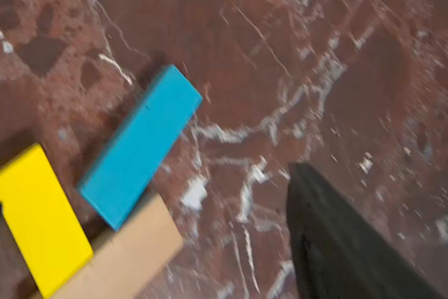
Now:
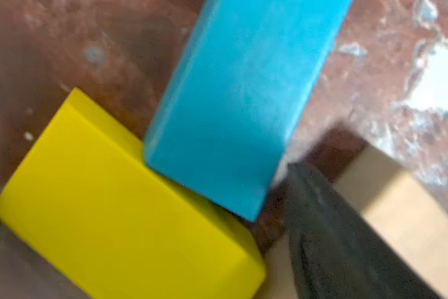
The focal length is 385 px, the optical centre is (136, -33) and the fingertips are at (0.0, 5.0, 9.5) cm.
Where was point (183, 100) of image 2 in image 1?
[100, 164]
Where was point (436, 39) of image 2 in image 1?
[198, 174]
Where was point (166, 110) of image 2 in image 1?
[92, 166]
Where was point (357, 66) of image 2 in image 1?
[166, 177]
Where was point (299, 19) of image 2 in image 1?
[151, 148]
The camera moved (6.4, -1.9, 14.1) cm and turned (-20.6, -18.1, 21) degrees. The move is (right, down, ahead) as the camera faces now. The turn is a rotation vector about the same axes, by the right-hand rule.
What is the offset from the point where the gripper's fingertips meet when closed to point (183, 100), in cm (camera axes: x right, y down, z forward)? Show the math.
In image 1: (100, 164)
Lens distortion: small, but non-square pixels can throw off triangulation
Estimated depth ≈ 9.2 cm
Right of the camera ≈ 1.1 cm
Down from the camera ≈ 3.0 cm
From the fingertips = (right, down, depth) - fingertips = (1.1, 3.0, 9.2) - (0.0, 5.0, 9.5) = (1.1, -2.0, -0.3) cm
Is that point where the fingertips would close? no
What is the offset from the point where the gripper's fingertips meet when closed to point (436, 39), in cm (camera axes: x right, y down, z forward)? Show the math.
In image 1: (198, 174)
Lens distortion: small, but non-square pixels can throw off triangulation
Estimated depth ≈ 10.6 cm
Right of the camera = (x - centre x) × depth / focal length = (436 - 136) × 10.6 / 385 = 8.3 cm
Down from the camera = (y - centre y) × depth / focal length = (39 - (-33)) × 10.6 / 385 = 2.0 cm
From the fingertips = (right, down, depth) - fingertips = (8.3, 2.0, 10.6) - (0.0, 5.0, 9.5) = (8.3, -3.0, 1.1) cm
Is that point where the fingertips would close? no
